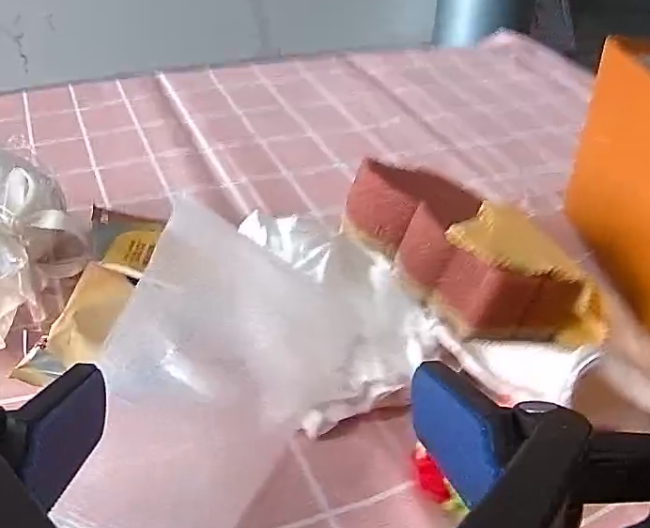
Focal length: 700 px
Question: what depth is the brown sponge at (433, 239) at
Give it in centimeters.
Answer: 29.8

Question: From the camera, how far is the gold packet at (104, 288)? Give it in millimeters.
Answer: 283

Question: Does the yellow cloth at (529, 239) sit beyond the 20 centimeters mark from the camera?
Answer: Yes

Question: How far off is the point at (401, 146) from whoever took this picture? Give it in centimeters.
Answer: 48.9

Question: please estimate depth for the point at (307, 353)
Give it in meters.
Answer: 0.288

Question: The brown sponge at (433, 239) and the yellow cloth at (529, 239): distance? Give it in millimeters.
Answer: 48

